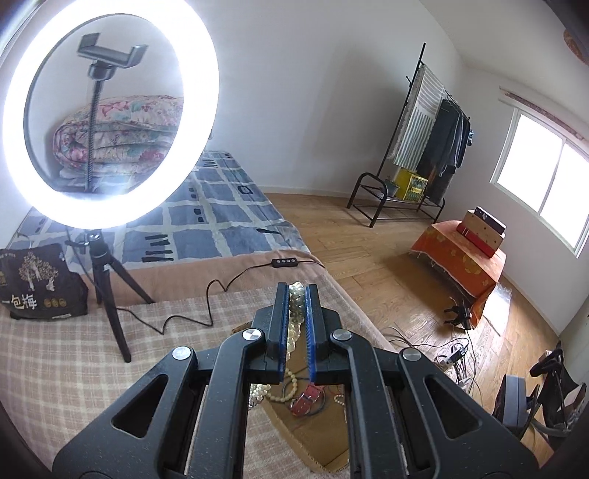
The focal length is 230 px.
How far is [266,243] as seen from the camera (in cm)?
64.7

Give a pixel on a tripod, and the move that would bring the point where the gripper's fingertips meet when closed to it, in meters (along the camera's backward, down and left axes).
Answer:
(107, 256), offset (-0.093, -0.003, 0.249)

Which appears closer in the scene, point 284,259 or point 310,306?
point 310,306

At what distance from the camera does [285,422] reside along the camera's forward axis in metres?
0.241

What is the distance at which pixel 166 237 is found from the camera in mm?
532

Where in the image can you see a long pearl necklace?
(296, 305)

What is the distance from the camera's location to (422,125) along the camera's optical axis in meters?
1.605

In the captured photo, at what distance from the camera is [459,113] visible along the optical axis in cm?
151.6

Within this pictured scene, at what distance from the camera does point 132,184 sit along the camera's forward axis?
69.9cm

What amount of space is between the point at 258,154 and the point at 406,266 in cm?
130.2

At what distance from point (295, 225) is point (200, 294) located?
1085mm

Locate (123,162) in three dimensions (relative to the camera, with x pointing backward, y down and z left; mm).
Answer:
(-713, -292, 716)

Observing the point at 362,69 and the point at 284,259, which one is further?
the point at 362,69

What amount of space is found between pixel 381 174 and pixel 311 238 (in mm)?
1178

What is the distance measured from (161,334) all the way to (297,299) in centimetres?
31.7

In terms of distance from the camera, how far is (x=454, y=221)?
1.669 meters

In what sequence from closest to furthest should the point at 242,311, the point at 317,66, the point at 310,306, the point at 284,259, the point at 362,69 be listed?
the point at 310,306
the point at 242,311
the point at 284,259
the point at 317,66
the point at 362,69

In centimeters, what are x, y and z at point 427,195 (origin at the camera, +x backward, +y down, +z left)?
(-215.9, -40.8, -144.0)

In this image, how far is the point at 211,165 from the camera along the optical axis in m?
1.089
